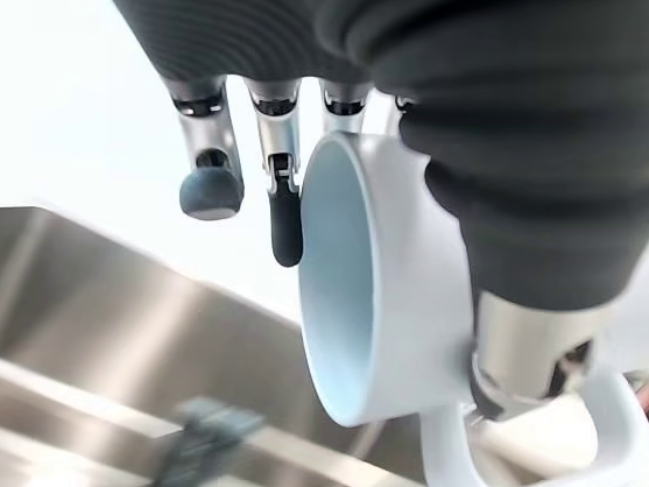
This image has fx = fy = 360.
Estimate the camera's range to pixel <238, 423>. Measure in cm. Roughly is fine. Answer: Around 18 cm.
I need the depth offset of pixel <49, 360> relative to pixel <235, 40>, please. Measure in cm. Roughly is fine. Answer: by 19 cm
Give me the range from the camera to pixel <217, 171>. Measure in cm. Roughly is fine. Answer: It's about 13 cm away.
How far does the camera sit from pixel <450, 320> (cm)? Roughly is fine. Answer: About 9 cm from the camera.
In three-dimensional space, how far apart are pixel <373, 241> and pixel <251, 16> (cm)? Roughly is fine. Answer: The distance is about 6 cm.
